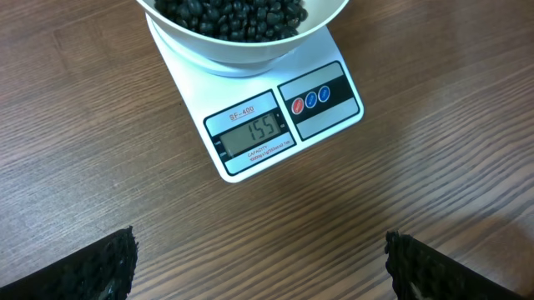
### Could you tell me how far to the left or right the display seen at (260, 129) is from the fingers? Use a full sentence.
Taken left-right from the claw, the display seen at (260, 129) is located 0.6 cm to the left.

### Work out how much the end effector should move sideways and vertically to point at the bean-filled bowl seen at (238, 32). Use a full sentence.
To center the bean-filled bowl on the tool axis, the gripper moves 2.2 cm to the left and 6.3 cm up.

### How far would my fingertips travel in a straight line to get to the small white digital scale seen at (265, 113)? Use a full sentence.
Measured at the fingertips, my distance to the small white digital scale is 16.1 cm.

